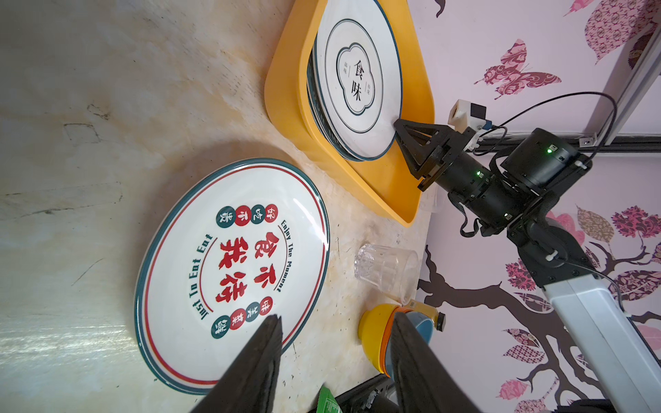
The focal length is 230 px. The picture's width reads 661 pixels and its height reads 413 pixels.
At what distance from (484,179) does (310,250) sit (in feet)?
0.823

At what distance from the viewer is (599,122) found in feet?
2.131

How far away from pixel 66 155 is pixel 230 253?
0.396 ft

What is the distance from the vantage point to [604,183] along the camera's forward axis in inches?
25.98

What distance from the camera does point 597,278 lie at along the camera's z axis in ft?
0.863

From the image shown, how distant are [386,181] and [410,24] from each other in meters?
0.245

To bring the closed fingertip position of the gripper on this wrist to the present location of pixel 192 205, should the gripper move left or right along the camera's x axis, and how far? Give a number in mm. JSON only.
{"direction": "left", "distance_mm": 102}

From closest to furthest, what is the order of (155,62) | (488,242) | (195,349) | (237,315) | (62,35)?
(62,35) < (155,62) < (195,349) < (237,315) < (488,242)

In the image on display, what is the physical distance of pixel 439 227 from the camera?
2.788 ft

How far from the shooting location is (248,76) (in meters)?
0.215

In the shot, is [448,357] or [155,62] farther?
[448,357]

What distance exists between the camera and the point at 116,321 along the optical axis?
0.156m

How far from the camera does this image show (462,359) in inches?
27.38

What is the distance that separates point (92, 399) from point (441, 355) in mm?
834

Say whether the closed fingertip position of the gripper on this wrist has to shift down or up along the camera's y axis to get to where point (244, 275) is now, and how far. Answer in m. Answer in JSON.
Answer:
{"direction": "down", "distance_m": 0.021}

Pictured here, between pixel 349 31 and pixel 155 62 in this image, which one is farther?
pixel 349 31

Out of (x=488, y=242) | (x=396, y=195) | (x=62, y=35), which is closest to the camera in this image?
(x=62, y=35)

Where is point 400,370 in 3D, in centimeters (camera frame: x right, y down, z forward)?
(2.4, 5.8, 8.2)

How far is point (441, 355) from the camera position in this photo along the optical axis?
726 millimetres

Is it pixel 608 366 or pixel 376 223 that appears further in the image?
pixel 376 223

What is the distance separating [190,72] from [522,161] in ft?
1.213

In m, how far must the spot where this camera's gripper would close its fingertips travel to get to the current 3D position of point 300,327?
0.205

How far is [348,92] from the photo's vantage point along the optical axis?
0.973 feet

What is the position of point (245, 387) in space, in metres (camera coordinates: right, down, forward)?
(-0.023, 0.046, 0.060)

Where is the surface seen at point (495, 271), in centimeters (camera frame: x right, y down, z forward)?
(50.8, 21.9, 72.2)

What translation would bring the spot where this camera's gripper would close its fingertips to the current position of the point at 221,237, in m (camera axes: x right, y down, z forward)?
(-0.097, -0.018, 0.108)

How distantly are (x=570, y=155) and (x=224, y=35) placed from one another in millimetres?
383
